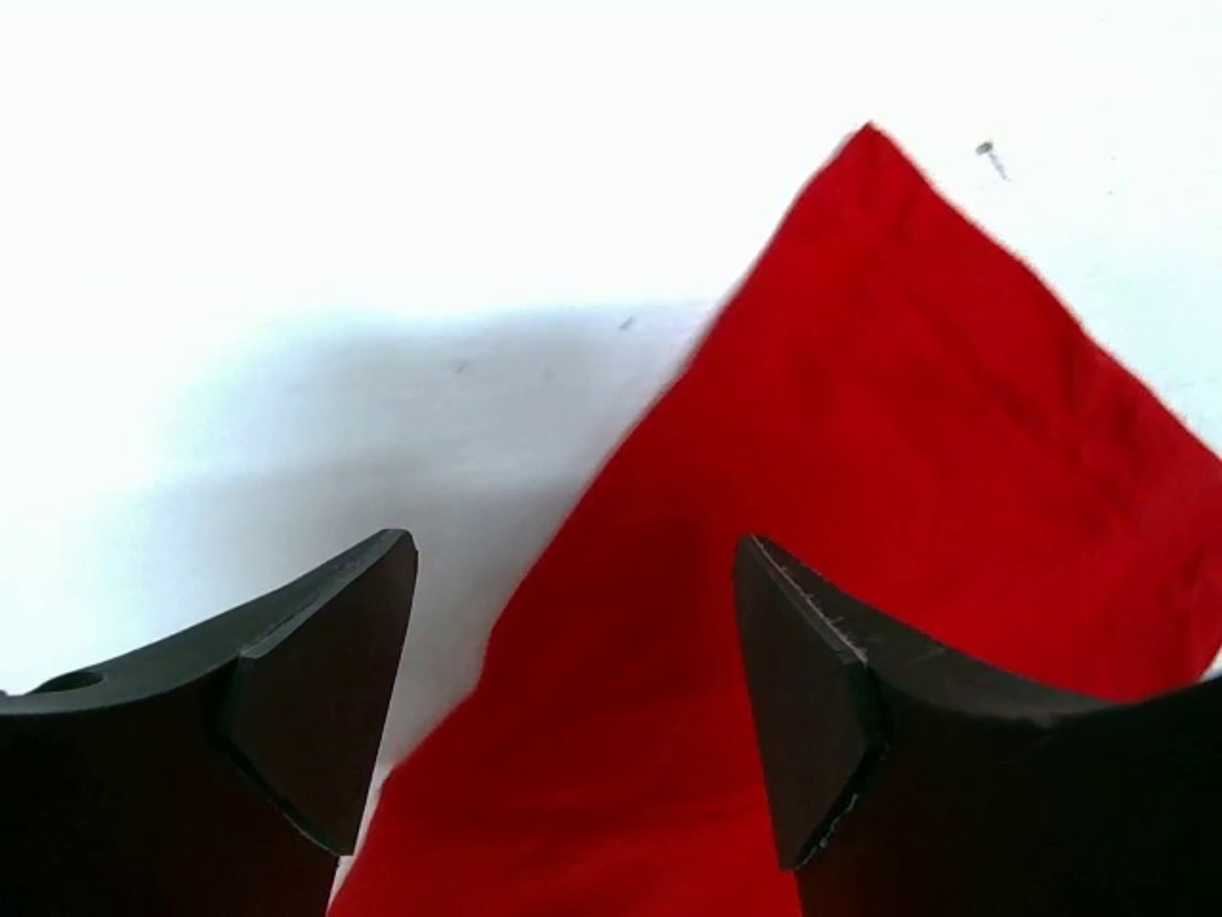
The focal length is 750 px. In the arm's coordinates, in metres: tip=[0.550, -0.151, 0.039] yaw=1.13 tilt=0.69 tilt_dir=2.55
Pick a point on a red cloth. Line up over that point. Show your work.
Red cloth: at (892, 409)
Going straight down, the gripper lands at: (562, 519)
Gap right in the picture ≈ 0.076 m
Gap up in the picture ≈ 0.025 m
Picture right, in the arm's axes = (cos(yaw), sin(yaw)) = (cos(1.13), sin(1.13)) = (0.427, 0.904)
Picture up, in the arm's axes = (-sin(yaw), cos(yaw)) = (-0.904, 0.427)
Move = gap right · picture right + gap up · picture up = 0.076 · (0.427, 0.904) + 0.025 · (-0.904, 0.427) = (0.010, 0.079) m
New position = tip + move = (0.550, -0.151) + (0.010, 0.079) = (0.560, -0.072) m
Distance to move = √(0.010² + 0.079²) = 0.080 m
Already lined up (within 0.02 m)? 0.080 ≥ 0.02, so no
